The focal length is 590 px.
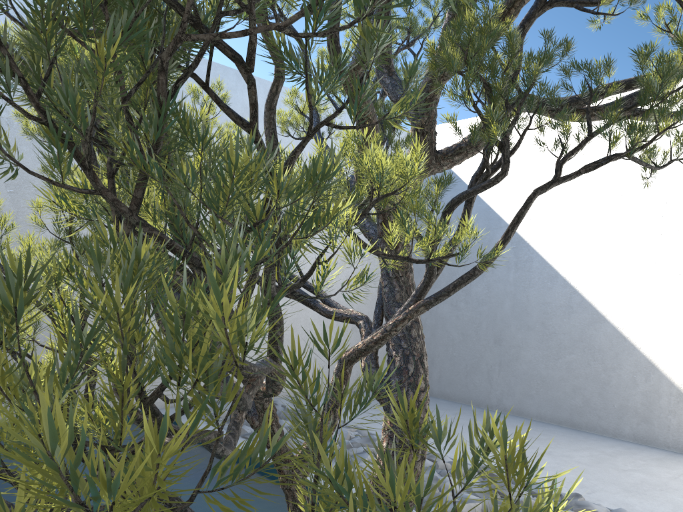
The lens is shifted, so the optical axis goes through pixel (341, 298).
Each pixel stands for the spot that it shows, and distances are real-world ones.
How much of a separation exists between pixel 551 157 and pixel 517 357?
1.76 m

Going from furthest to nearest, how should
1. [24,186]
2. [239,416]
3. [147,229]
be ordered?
[24,186] > [239,416] > [147,229]

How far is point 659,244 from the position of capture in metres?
4.40

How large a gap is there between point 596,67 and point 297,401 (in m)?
1.37

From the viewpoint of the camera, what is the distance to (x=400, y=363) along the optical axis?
1992mm

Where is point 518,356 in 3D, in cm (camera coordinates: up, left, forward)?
(-51, -157, 523)

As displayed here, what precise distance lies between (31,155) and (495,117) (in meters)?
3.53

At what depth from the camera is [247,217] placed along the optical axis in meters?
0.46

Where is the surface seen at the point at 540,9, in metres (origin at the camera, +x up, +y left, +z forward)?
(0.80, -0.55, 1.64)

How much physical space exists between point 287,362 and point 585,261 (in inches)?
195

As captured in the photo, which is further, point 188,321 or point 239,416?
point 239,416

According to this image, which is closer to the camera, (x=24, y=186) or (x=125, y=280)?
(x=125, y=280)

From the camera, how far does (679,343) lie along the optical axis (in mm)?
4274

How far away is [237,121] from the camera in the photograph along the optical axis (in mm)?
528

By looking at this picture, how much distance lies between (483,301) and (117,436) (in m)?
5.42

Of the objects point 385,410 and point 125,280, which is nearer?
point 125,280

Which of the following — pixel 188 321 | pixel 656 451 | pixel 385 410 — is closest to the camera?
pixel 188 321

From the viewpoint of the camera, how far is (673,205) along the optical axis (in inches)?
171

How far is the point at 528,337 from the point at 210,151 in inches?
196

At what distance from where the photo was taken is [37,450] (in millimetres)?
204

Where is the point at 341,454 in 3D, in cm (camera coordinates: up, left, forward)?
(-8, 0, 31)

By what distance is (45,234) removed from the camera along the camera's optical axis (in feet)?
12.9

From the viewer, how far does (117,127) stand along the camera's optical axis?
487 mm
